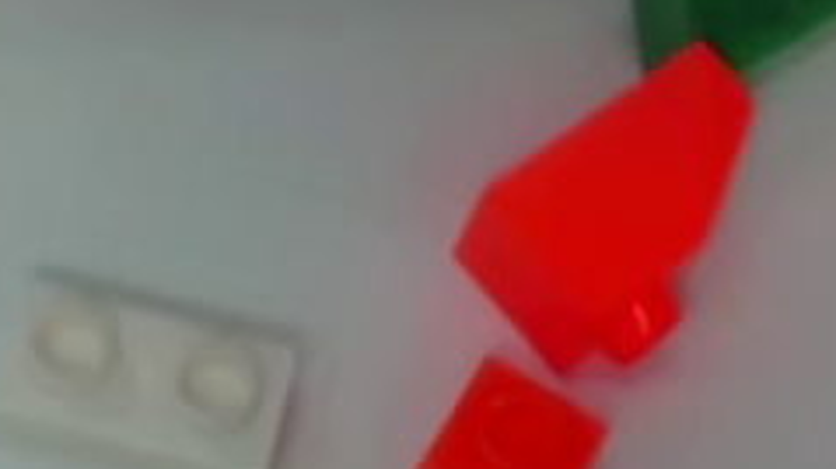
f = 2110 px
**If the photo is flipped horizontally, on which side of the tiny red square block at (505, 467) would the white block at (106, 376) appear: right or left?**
Right

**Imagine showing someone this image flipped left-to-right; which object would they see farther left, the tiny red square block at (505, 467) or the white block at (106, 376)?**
The tiny red square block

